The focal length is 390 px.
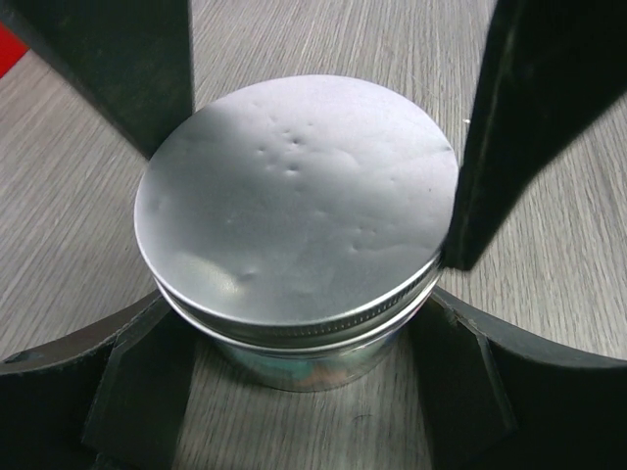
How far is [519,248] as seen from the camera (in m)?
0.166

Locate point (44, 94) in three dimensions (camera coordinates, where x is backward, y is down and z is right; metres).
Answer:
(-0.224, -0.084, -0.159)

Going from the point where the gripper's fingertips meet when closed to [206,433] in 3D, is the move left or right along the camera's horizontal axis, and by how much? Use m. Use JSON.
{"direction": "left", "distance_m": 0.033}

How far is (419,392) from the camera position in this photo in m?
0.132

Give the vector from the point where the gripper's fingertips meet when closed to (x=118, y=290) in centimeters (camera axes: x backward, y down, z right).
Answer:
(-0.6, 0.3, -7.6)

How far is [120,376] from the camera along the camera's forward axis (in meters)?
0.082

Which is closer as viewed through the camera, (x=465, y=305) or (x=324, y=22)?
(x=465, y=305)

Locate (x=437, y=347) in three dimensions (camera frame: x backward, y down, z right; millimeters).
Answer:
(-114, 33, 37)

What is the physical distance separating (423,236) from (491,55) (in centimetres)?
4.8

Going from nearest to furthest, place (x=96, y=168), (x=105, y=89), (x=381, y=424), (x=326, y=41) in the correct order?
1. (x=105, y=89)
2. (x=381, y=424)
3. (x=96, y=168)
4. (x=326, y=41)

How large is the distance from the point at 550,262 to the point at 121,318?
0.163 m

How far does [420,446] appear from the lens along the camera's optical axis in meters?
0.124

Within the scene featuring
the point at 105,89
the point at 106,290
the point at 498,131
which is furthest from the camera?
the point at 106,290

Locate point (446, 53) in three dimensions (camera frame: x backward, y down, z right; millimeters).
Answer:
(-247, -119, 85)

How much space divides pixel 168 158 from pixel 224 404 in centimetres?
8.5

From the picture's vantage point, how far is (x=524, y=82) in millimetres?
43

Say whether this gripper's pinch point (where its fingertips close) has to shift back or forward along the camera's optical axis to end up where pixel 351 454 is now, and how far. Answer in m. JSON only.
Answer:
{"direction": "back", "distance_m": 0.026}

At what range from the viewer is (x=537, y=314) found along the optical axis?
0.149 meters

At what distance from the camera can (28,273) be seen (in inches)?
6.26

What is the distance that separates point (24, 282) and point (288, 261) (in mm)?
137

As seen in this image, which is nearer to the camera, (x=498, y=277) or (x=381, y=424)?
(x=381, y=424)

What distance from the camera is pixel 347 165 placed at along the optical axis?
97 millimetres

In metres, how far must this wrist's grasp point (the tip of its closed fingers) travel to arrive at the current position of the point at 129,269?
0.075

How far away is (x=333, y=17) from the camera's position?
0.889 ft

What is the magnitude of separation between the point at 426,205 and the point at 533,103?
0.047 m

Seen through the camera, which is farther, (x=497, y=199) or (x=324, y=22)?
(x=324, y=22)

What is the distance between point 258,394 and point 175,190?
78 mm
